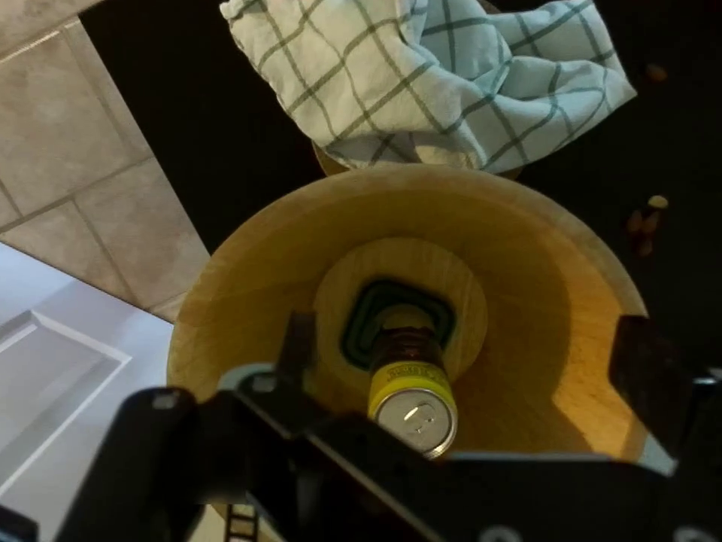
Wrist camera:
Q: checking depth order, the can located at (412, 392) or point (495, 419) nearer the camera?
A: The can located at (412, 392).
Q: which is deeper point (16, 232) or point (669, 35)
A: Point (16, 232).
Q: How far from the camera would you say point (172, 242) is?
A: 1.234 metres.
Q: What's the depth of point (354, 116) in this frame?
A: 0.364 metres.
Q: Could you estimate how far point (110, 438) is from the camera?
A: 0.096 metres.
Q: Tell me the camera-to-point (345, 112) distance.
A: 0.368 metres.
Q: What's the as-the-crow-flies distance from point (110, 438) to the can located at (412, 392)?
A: 0.259 metres.
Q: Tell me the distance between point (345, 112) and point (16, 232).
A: 1.163 metres.
